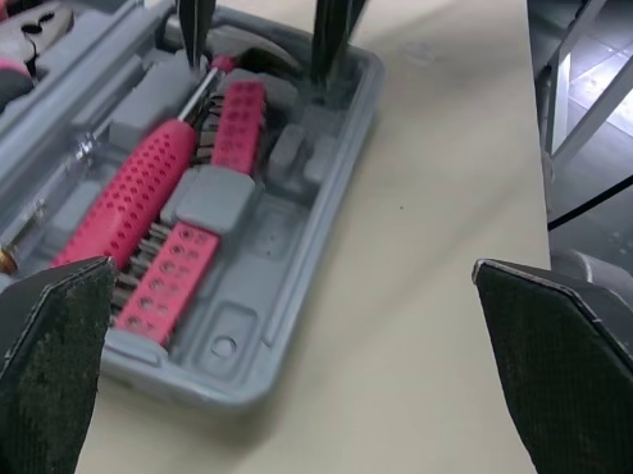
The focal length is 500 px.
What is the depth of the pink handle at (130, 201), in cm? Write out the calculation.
Actual size ≈ 1.9 cm
Endpoints: (108, 186), (154, 219)
Size in the image = √((154 − 108)² + (219 − 186)²) = 57 px
Depth = focal length × actual size / size in the image = 500 × 1.9 / 57 = 16.7 cm
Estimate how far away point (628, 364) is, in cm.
6.0
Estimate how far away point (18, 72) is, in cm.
20.4
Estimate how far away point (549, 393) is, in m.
0.075
